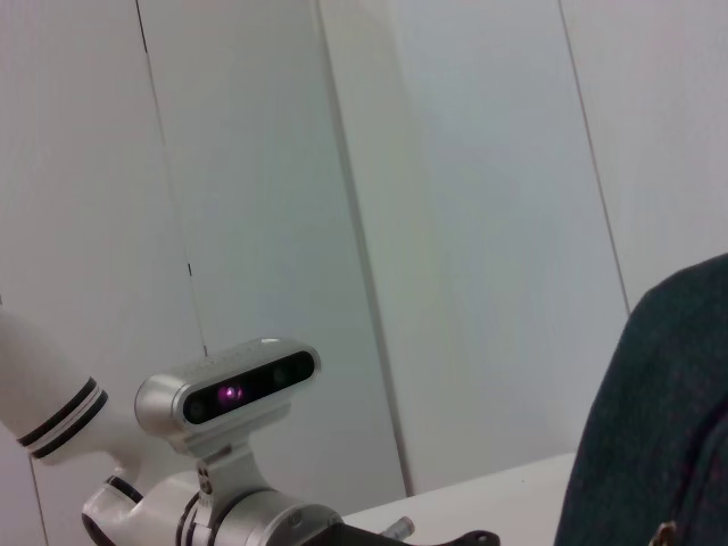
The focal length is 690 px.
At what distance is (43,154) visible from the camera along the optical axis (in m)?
1.22

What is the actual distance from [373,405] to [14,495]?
63.9 centimetres

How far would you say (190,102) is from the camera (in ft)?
4.26

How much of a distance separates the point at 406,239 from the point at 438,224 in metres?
0.13

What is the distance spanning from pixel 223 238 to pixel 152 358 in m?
0.25

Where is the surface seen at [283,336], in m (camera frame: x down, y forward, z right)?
(0.114, 1.306, -0.168)

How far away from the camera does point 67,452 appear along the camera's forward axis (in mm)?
439

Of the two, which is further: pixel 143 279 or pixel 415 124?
pixel 143 279

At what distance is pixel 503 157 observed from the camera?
2.680 ft

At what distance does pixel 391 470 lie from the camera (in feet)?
4.40

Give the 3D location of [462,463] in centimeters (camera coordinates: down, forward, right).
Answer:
(30.1, 111.0, 14.5)

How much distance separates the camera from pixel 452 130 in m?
0.92

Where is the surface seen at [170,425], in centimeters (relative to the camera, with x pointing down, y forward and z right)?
(7.4, 34.2, -10.0)

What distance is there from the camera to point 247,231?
4.275ft

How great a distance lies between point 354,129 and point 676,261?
2.536 feet

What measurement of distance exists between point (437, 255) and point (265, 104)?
1.700ft

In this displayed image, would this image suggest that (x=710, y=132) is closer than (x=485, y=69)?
Yes

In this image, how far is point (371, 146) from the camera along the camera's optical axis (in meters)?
1.20

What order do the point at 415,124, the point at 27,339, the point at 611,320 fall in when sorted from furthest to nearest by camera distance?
1. the point at 415,124
2. the point at 611,320
3. the point at 27,339

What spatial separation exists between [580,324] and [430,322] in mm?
392

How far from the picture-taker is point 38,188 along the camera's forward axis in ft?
3.99

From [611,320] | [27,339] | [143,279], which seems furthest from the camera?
[143,279]

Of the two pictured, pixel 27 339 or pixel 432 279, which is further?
pixel 432 279
